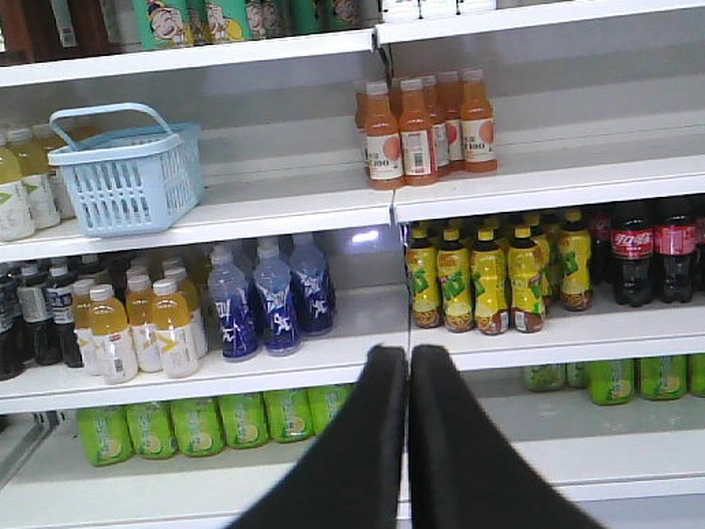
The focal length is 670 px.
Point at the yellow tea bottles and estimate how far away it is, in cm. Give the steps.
Pixel: (491, 279)
Opposite edges: (471, 278), (507, 276)
Span in the image = sqrt((507 - 471)^2 + (278 - 276)^2) = 36 px
Physical span ≈ 6.6 cm
Depth = focal length * physical span / span in the image = 670 * 6.6 / 36 = 122.8 cm
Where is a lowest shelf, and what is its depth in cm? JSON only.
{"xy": [626, 442], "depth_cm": 132.8}
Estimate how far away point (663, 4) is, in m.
1.033
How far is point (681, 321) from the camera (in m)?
1.254
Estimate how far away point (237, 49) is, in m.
0.944
